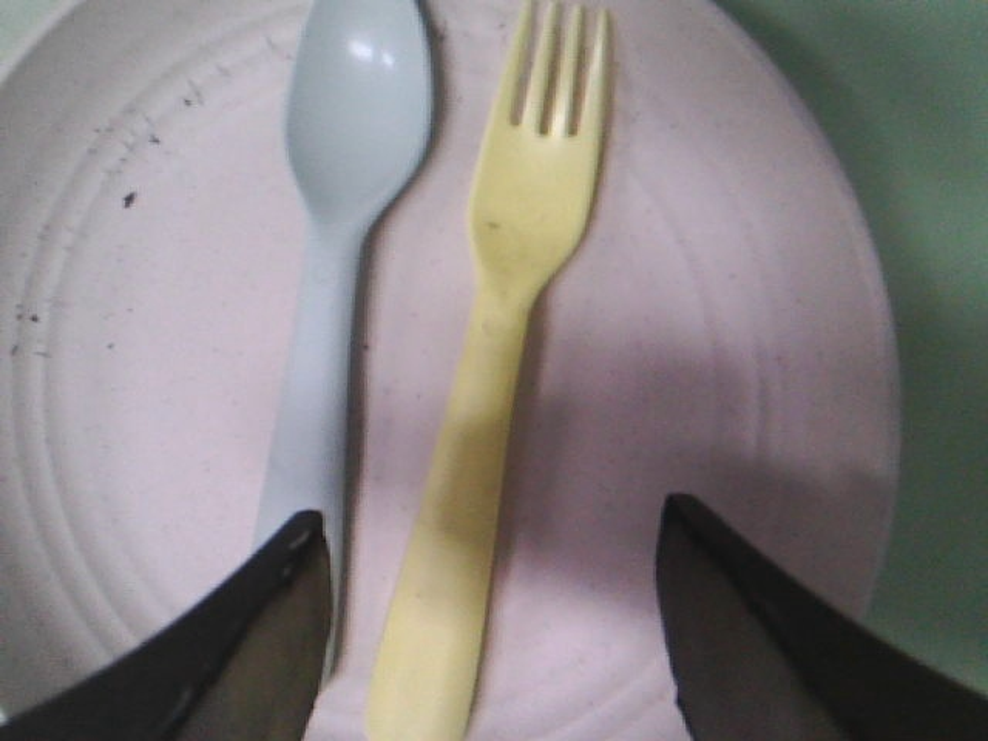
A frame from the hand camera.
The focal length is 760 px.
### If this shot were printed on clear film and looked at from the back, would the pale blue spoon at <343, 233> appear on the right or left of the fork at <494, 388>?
Right

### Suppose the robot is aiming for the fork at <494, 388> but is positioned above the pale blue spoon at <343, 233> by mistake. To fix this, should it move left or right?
Right

